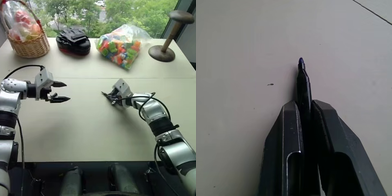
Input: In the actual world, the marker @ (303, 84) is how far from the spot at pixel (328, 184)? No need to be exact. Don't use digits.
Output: six centimetres
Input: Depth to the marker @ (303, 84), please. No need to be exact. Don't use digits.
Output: ten centimetres
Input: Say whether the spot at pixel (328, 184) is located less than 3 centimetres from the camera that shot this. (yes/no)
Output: no
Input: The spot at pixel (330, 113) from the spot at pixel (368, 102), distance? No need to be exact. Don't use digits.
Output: five centimetres
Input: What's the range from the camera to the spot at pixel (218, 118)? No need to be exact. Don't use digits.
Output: ten centimetres
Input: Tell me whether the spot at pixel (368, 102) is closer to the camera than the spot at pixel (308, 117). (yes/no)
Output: no
